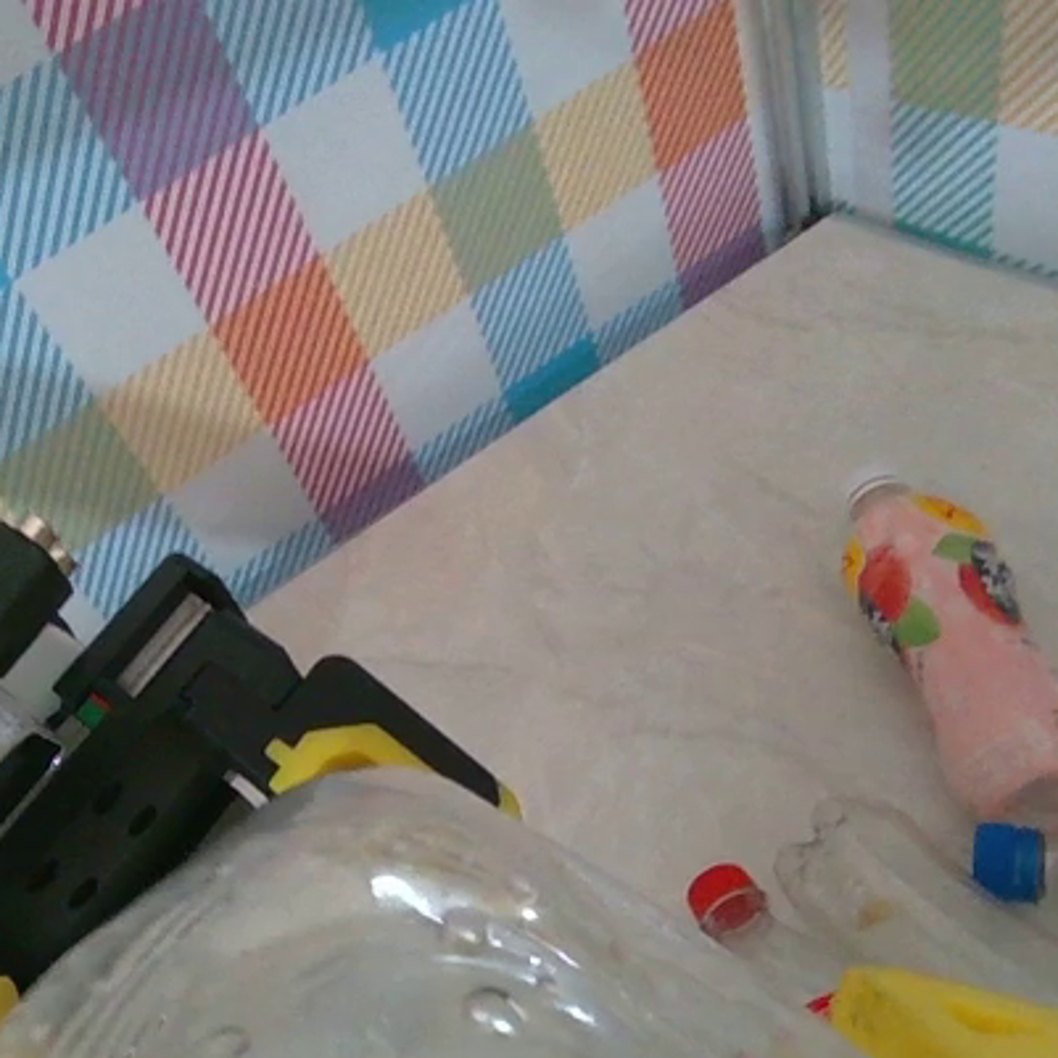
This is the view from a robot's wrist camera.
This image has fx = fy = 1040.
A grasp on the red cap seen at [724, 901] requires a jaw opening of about 28 mm.
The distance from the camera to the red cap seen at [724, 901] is 440 mm.
